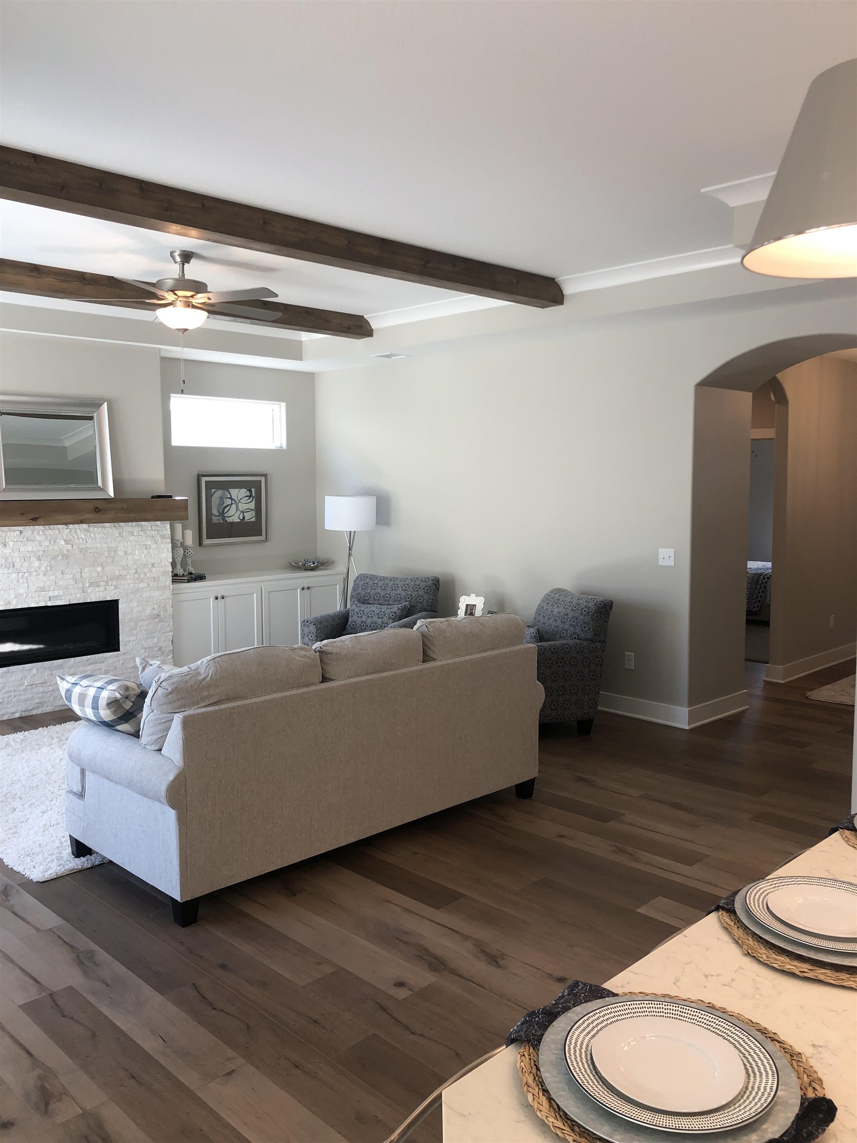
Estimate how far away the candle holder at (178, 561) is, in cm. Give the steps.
Opposite edges: (175, 539), (179, 577)
True size ≈ 32.6 cm
Apparent size = √((179 - 175)² + (577 - 539)²) = 38 px
Focal length ≈ 920 px
Depth = focal length · true size / apparent size = 920 · 32.6 / 38 = 789.3 cm
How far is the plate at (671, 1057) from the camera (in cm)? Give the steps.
Opposite edges: (569, 1028), (772, 1100)
True size ≈ 27.9 cm
Apparent size = √((772 - 569)² + (1100 - 1028)²) = 215 px
Depth = focal length · true size / apparent size = 920 · 27.9 / 215 = 119.4 cm
